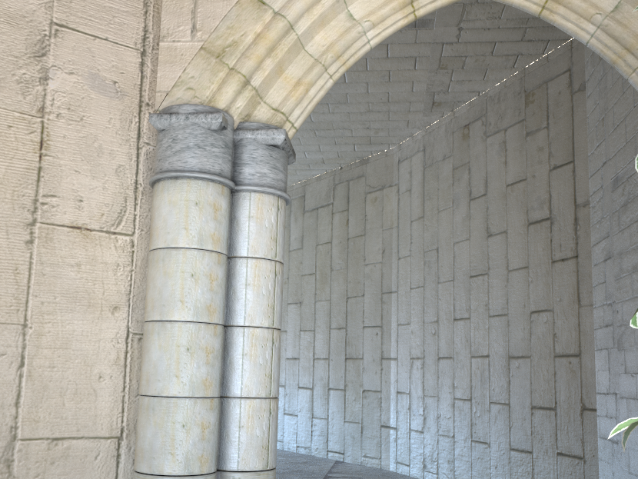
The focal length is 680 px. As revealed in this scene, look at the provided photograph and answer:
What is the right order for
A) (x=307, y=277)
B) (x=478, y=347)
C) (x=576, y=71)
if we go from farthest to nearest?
(x=307, y=277) > (x=478, y=347) > (x=576, y=71)

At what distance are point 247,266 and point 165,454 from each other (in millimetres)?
653

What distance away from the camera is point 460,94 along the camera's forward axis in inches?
235

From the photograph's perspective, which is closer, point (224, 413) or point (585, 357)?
point (224, 413)

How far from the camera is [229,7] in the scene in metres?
2.36

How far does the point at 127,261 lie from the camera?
2318 millimetres

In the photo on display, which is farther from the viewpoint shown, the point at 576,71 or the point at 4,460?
the point at 576,71

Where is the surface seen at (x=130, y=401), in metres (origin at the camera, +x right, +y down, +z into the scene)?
(-0.63, 0.54, 2.25)

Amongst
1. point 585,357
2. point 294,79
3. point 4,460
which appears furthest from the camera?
point 585,357

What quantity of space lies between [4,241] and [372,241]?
5537mm

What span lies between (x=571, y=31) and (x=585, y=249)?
245cm

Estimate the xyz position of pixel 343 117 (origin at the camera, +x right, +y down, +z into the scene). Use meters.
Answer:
(0.24, -1.16, 6.54)

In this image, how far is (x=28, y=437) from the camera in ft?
6.72

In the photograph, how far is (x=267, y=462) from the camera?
2.20m

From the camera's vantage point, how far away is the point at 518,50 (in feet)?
16.9

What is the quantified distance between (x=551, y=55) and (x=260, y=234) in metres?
3.69

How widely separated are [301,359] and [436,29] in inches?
178

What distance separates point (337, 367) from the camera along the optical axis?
7589mm

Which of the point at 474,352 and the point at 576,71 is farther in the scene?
the point at 474,352

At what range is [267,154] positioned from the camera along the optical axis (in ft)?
7.78

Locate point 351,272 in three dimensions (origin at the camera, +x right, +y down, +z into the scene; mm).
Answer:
(365, 371, 7623)

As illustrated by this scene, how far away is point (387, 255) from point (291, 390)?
2240 mm

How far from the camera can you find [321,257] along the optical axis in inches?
320
